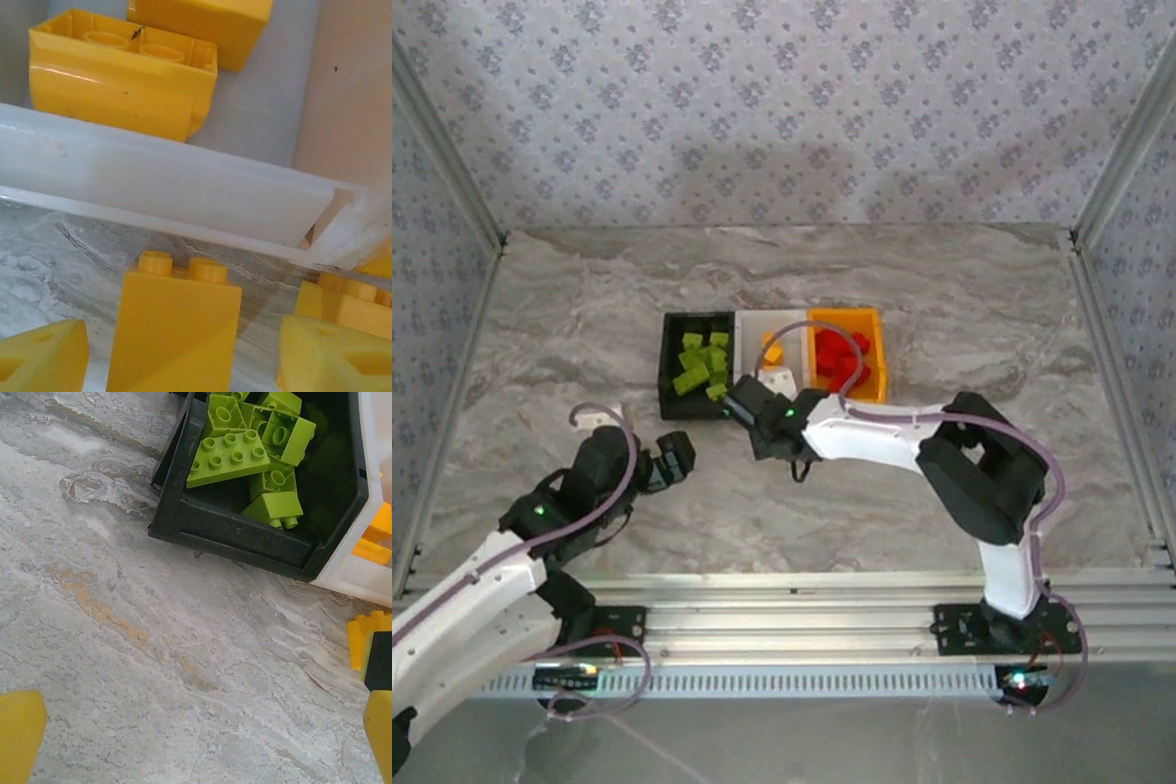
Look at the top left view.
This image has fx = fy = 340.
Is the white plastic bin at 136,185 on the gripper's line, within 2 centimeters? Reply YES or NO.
NO.
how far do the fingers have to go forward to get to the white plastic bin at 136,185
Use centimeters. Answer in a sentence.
Along the tool axis, the white plastic bin at 136,185 sits beyond the tool tip by 0.7 centimeters.
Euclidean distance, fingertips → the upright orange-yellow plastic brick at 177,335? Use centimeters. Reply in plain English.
Straight-line range from the fingertips to the upright orange-yellow plastic brick at 177,335: 0.6 centimeters.
